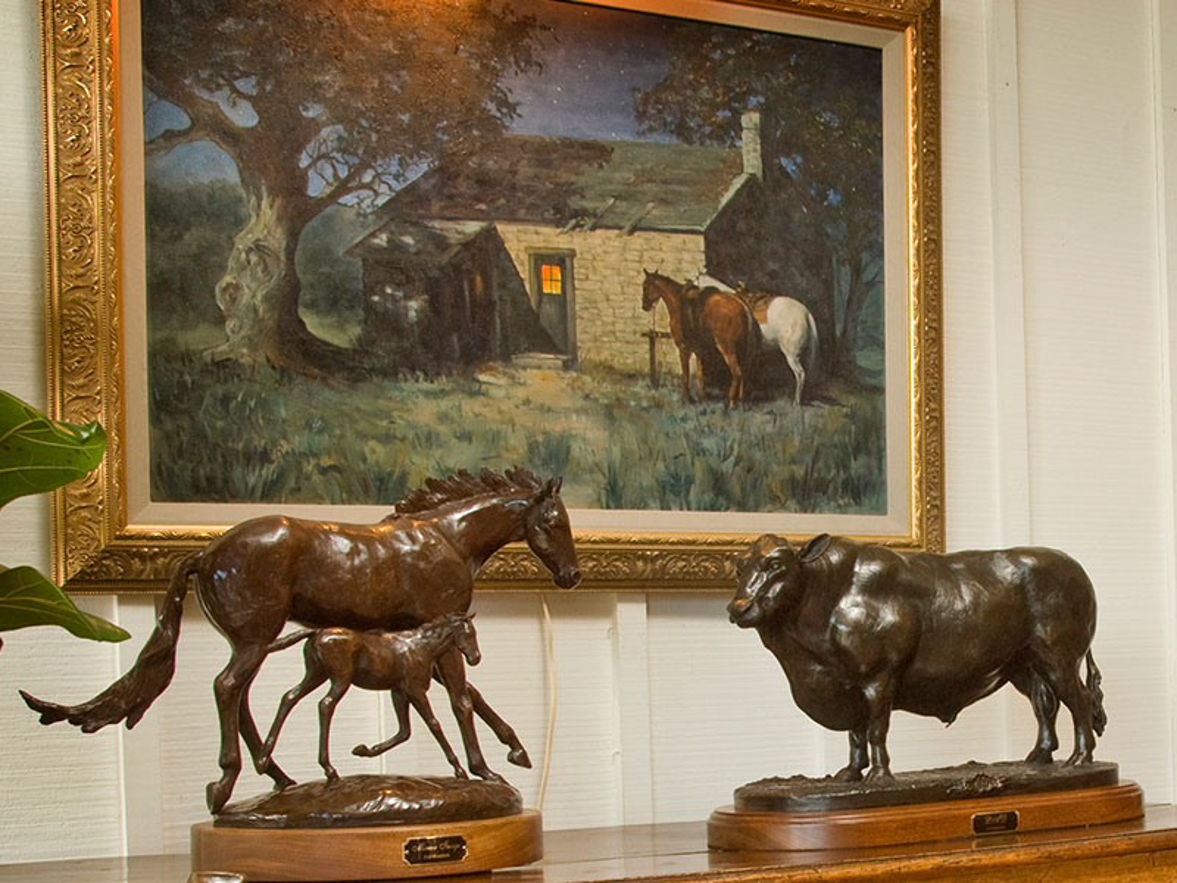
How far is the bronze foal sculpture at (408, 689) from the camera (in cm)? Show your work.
Edges: (271, 646), (478, 646)
Real size ≈ 26.2 cm
Size in the image = 478 - 271 = 207 px
Focal length ≈ 1680 px
Depth = focal length × real size / size in the image = 1680 × 26.2 / 207 = 212.6 cm
